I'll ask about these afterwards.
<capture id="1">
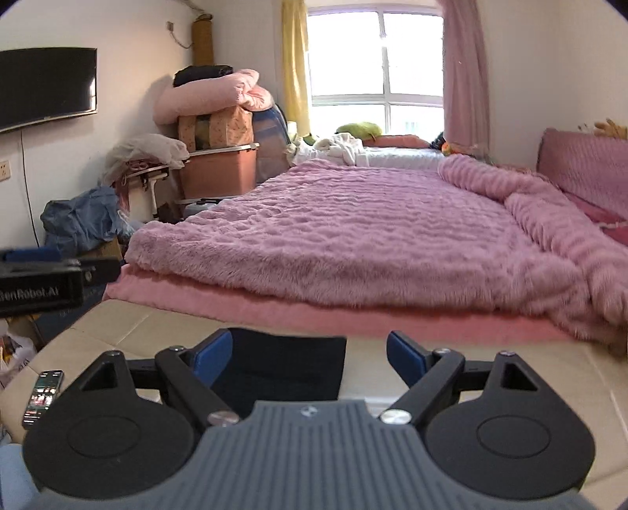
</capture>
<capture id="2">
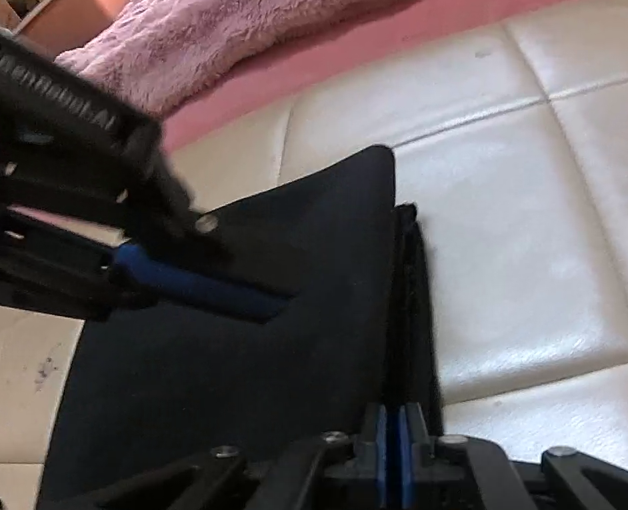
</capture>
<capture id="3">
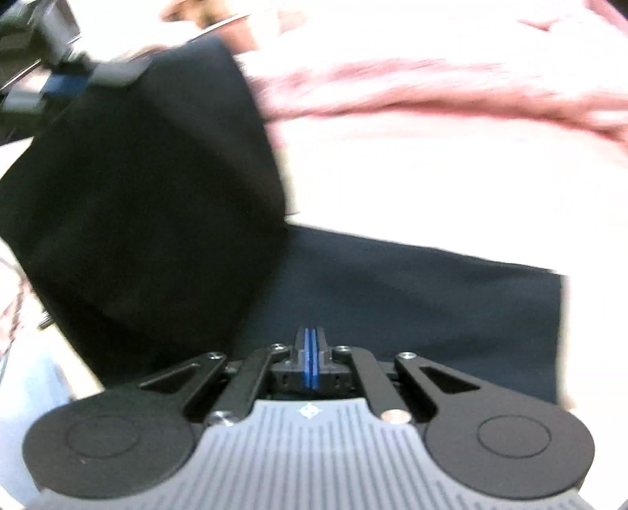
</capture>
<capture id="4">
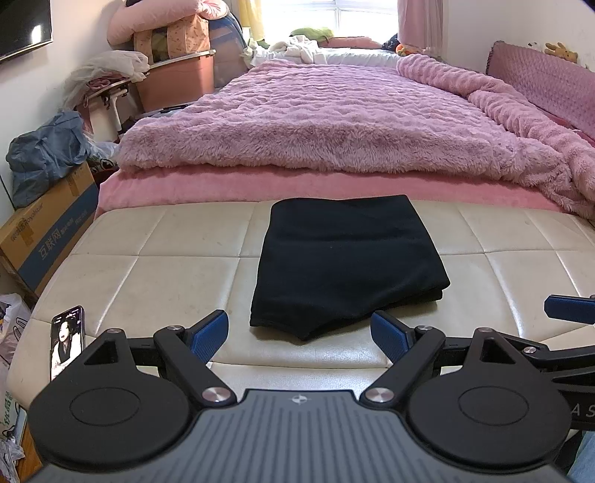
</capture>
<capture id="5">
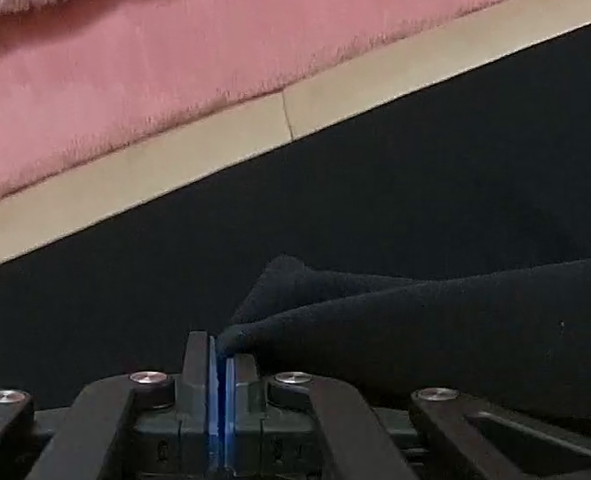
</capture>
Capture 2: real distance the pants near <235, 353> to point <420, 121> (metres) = 0.20
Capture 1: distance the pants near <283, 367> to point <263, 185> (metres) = 1.37
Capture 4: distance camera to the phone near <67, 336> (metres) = 0.29
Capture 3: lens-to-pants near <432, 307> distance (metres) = 0.17
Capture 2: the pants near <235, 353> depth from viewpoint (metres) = 0.24
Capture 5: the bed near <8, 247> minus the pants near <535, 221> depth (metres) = 0.08
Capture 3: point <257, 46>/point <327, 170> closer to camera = point <327, 170>
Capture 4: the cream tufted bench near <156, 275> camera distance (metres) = 0.40
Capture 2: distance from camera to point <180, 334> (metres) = 0.26
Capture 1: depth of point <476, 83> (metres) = 1.59
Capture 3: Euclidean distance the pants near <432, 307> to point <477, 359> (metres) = 0.05
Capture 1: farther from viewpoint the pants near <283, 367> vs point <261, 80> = point <261, 80>
